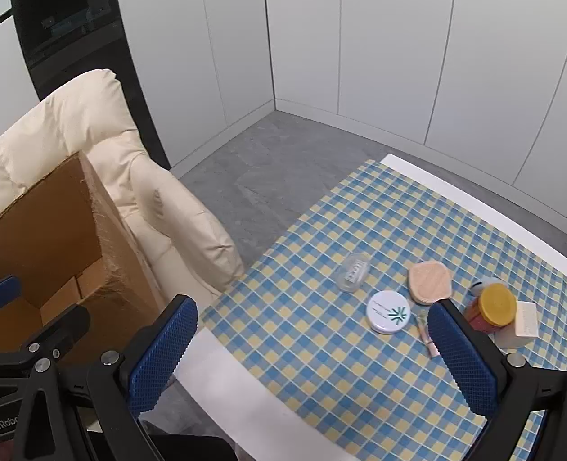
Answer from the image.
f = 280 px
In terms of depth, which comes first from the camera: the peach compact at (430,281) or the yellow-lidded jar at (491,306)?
The yellow-lidded jar.
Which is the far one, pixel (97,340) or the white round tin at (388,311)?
The white round tin at (388,311).
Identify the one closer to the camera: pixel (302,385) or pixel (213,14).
Pixel (302,385).
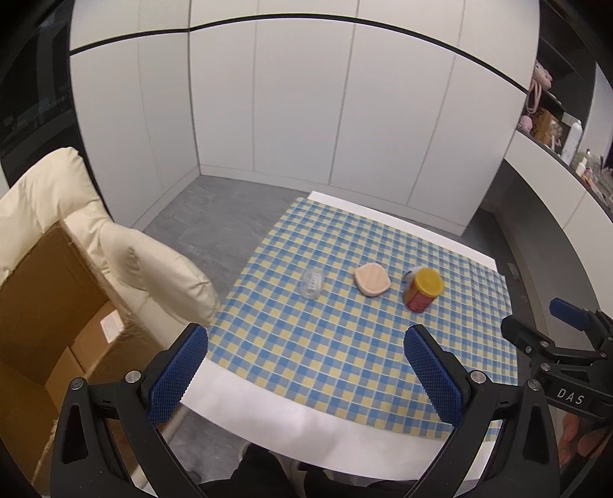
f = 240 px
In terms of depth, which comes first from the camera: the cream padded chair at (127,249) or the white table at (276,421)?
The white table.
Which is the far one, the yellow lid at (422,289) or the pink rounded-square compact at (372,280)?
The pink rounded-square compact.
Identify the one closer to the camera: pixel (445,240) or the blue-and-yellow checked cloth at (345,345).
The blue-and-yellow checked cloth at (345,345).
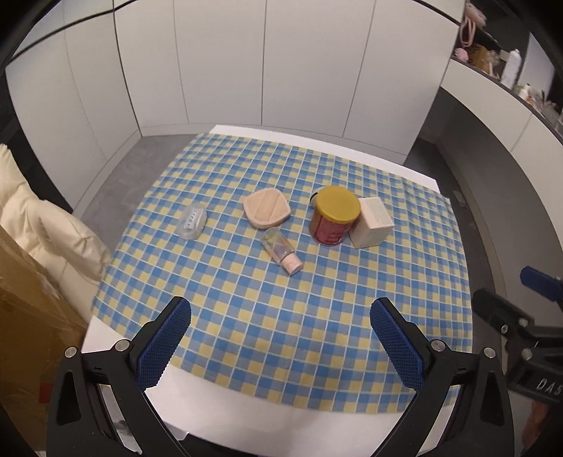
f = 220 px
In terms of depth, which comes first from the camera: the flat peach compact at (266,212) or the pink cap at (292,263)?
The pink cap.
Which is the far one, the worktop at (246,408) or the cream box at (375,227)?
The cream box.
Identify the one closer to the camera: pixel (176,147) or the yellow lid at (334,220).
The yellow lid at (334,220).
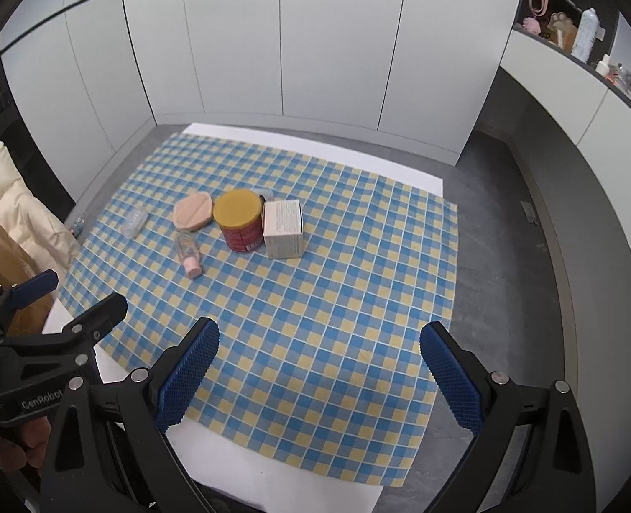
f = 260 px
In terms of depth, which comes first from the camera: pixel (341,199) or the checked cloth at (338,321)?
The checked cloth at (338,321).
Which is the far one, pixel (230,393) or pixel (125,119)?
Pixel (125,119).
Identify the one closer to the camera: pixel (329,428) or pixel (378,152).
Pixel (329,428).
